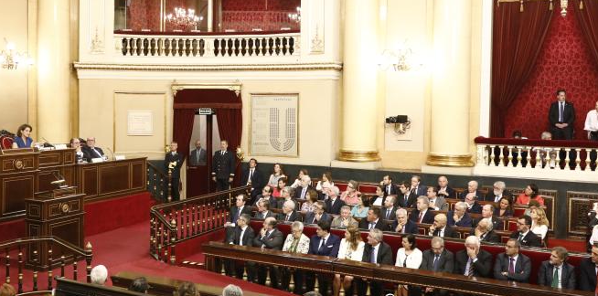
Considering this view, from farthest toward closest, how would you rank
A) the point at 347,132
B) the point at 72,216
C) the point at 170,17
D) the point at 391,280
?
the point at 170,17 > the point at 347,132 > the point at 72,216 > the point at 391,280

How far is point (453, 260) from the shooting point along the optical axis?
6.56 meters

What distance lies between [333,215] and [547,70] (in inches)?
209

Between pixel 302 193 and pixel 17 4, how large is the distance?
21.0 feet

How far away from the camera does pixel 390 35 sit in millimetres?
11959

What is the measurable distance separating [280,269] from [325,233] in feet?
2.49

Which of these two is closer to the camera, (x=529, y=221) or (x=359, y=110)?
(x=529, y=221)

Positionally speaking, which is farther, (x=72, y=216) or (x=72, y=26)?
(x=72, y=26)

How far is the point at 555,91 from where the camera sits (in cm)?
1184

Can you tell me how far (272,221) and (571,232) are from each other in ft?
17.3

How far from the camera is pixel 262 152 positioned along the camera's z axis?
12.8 meters

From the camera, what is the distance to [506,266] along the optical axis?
252 inches

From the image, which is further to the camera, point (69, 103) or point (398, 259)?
point (69, 103)

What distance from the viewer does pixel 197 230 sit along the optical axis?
898 cm

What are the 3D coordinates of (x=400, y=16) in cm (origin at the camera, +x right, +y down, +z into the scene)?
(184, -240, 1190)

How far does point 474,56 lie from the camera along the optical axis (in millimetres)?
11721

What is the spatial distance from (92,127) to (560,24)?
29.2ft

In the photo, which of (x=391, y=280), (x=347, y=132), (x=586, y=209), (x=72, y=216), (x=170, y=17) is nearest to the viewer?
(x=391, y=280)

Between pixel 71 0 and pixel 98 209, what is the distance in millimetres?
4897

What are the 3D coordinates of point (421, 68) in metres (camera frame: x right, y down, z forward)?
(2.20, -1.43, 11.77)

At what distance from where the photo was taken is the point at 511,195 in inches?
407

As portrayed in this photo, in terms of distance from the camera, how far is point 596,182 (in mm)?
10438

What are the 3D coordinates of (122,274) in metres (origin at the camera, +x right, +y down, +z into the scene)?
(-1.67, 1.20, 6.03)
